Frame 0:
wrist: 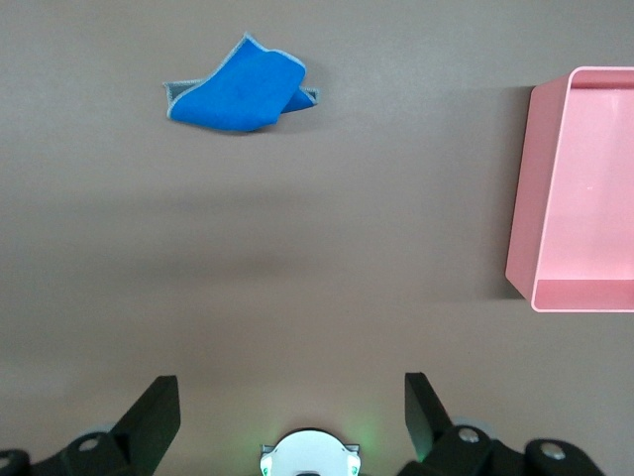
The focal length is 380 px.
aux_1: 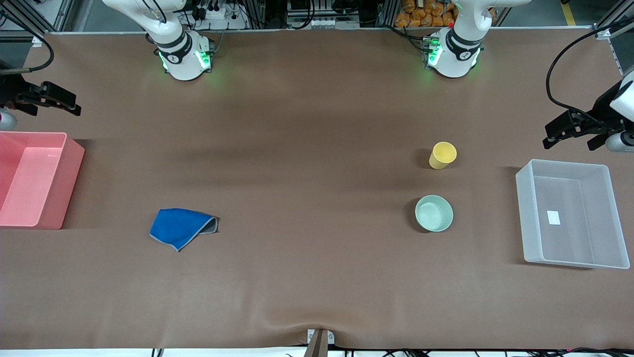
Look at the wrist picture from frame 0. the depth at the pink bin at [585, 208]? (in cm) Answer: The z-distance from the camera to the pink bin at [585, 208] is 59.7 centimetres.
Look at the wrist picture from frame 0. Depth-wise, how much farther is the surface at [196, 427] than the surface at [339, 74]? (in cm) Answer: The distance from the camera to the surface at [196, 427] minus the distance to the surface at [339, 74] comes out to 16.1 centimetres.
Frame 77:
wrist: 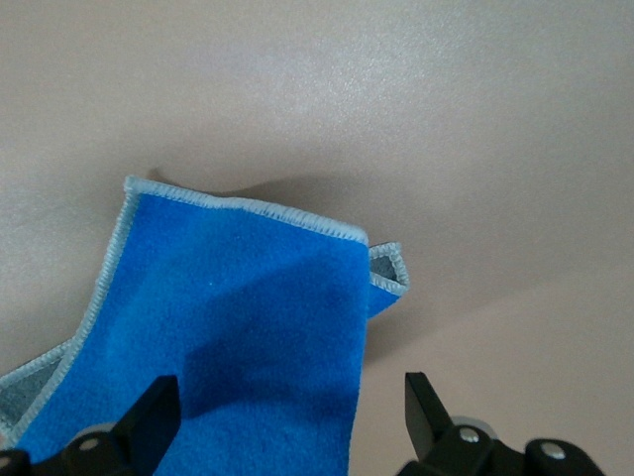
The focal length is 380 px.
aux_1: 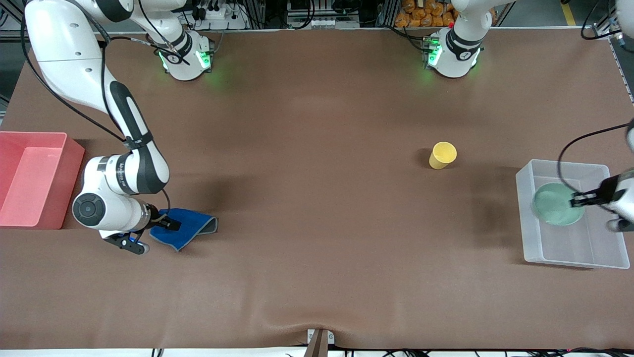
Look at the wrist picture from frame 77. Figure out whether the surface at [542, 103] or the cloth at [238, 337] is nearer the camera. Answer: Between the cloth at [238, 337] and the surface at [542, 103], the one closer to the camera is the cloth at [238, 337].
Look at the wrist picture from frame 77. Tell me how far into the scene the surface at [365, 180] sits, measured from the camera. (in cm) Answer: Along the camera's viewing axis, the surface at [365, 180] is 18.2 centimetres out.
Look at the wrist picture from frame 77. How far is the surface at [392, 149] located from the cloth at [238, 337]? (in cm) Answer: The estimated distance from the cloth at [238, 337] to the surface at [392, 149] is 10.8 centimetres.
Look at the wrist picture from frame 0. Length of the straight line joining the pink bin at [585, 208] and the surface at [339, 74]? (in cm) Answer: Between the pink bin at [585, 208] and the surface at [339, 74], the distance is 43.3 centimetres.
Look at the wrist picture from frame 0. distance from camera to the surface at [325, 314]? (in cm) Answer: The range from the camera to the surface at [325, 314] is 65.0 centimetres.
